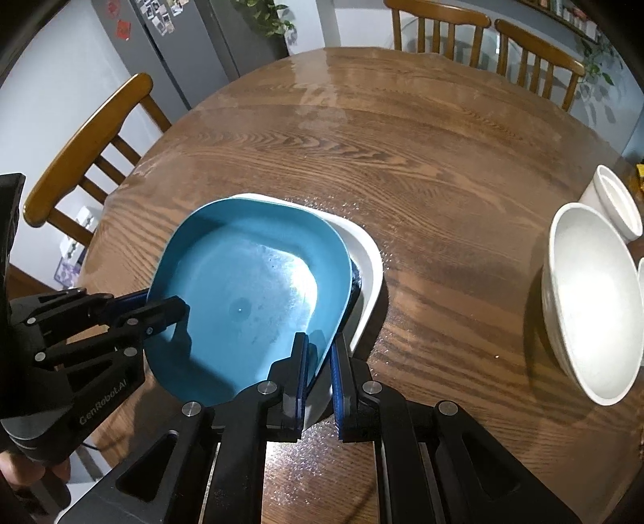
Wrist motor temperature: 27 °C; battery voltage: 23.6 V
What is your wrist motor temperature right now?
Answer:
27 °C
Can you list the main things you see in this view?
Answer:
I see a round table, stacked dishes with a blue one on top, white bowls, wooden chairs, a grey fridge, some plants and black gripper parts.
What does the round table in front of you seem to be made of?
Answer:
Brown wood
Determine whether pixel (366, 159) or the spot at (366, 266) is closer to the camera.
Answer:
The spot at (366, 266) is closer.
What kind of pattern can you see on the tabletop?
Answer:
The tabletop has a visible wavy wood grain running across it.
